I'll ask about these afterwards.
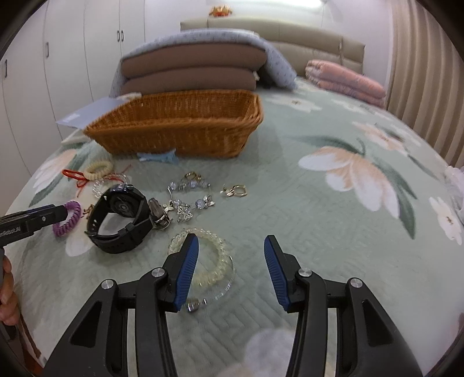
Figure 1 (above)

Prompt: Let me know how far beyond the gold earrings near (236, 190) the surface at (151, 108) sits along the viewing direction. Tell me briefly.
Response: Roughly 14.0 cm farther from the camera.

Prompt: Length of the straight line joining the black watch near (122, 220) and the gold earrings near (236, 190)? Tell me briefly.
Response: 13.2 cm

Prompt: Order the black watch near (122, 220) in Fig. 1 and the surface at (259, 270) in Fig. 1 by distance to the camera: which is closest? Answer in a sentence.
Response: Pretty sure it's the surface at (259, 270) in Fig. 1.

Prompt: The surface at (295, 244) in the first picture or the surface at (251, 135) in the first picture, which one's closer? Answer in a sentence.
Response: The surface at (295, 244) in the first picture is closer to the camera.

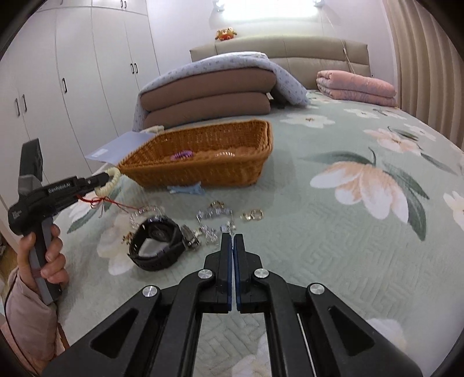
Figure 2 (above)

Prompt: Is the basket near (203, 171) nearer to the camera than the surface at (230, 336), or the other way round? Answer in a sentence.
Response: The surface at (230, 336) sits closer.

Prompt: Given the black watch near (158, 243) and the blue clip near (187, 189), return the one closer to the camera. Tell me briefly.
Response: The black watch.

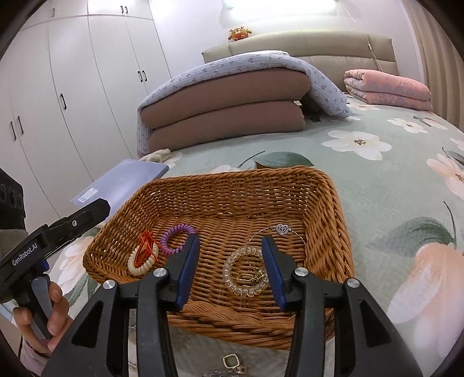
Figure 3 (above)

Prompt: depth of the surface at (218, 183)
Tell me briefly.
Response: Depth: 24.3 cm.

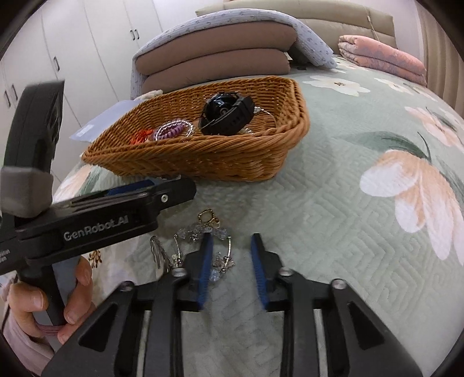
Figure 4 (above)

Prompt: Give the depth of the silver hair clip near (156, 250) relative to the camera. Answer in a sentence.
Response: I'd say 14.1 cm.

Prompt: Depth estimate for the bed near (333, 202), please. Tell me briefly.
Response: Roughly 13.5 cm from the viewpoint.

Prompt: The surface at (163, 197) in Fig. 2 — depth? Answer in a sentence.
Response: It's 29.8 cm away.

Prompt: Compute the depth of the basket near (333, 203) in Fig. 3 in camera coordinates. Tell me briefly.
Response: 14.4 cm, roughly.

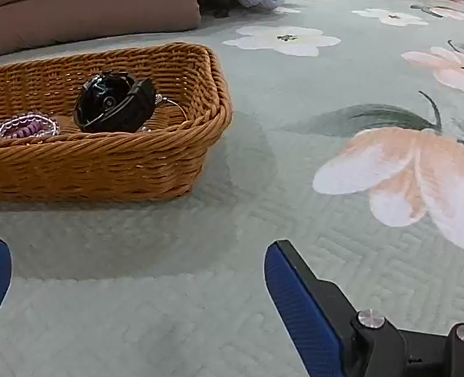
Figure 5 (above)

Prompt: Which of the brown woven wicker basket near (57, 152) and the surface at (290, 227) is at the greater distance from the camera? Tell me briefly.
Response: the surface at (290, 227)

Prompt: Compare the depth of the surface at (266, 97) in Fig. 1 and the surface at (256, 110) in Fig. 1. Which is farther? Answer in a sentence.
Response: That's the surface at (266, 97) in Fig. 1.

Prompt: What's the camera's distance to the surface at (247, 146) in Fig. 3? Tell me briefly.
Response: Approximately 49.7 cm.

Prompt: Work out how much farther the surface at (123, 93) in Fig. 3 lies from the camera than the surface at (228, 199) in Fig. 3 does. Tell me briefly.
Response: 88.3 cm, approximately.

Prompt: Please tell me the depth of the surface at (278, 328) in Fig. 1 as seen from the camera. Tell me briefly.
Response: Close to 9.6 cm.

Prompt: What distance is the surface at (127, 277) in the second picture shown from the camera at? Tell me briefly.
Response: 17.3 cm.

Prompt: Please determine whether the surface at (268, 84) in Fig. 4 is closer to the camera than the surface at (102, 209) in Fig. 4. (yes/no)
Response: No

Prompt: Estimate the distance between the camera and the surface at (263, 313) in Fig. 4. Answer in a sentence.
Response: It's 9.3 cm away.

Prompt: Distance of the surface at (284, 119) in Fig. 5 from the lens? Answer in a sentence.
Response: It's about 34.4 cm away.

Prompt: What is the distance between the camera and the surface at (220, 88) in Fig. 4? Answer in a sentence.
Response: It's roughly 24.6 cm from the lens.

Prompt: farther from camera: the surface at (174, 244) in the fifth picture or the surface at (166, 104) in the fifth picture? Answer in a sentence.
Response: The surface at (166, 104) in the fifth picture lies farther out.

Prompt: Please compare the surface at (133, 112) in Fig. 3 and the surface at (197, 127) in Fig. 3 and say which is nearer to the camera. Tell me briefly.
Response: Closer: the surface at (197, 127) in Fig. 3

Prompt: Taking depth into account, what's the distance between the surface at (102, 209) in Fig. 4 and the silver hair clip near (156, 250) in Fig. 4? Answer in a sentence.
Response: The distance is about 8.4 cm.

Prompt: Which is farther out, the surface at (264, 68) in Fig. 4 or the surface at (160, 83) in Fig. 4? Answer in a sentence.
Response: The surface at (160, 83) in Fig. 4, it's more distant.

